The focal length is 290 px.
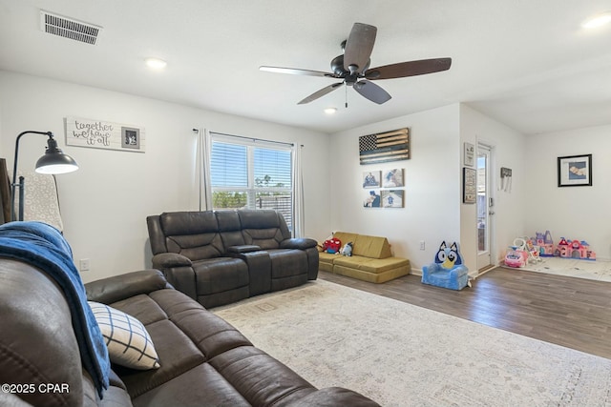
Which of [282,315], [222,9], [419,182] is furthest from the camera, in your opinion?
[419,182]

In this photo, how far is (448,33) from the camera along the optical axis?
92.0 inches

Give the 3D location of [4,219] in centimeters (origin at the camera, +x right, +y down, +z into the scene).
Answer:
(-276, 15, 267)

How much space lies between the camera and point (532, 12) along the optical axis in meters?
2.08

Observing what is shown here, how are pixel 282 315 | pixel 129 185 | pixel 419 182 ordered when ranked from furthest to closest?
pixel 419 182, pixel 129 185, pixel 282 315

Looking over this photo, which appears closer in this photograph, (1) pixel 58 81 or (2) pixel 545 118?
(1) pixel 58 81

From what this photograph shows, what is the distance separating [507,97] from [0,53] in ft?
18.1

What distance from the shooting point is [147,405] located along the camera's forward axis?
1038 millimetres

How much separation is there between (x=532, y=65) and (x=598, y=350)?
8.54ft

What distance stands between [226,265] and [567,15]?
12.1ft

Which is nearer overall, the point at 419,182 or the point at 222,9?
the point at 222,9

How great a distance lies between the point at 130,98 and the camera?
12.0ft

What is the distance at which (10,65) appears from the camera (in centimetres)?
283

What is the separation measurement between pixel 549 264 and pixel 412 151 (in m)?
3.27

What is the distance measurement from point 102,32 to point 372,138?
3.99 meters

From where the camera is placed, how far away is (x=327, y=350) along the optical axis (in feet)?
7.63

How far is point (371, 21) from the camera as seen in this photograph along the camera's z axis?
2.18m

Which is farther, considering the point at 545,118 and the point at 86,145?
the point at 545,118

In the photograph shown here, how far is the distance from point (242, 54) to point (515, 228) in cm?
609

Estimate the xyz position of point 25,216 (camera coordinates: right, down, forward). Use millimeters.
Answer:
(-2716, 130, 2824)

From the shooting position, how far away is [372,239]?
4930 millimetres

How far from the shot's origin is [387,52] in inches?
104

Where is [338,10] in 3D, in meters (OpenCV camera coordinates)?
(0.23, -1.36, 2.04)
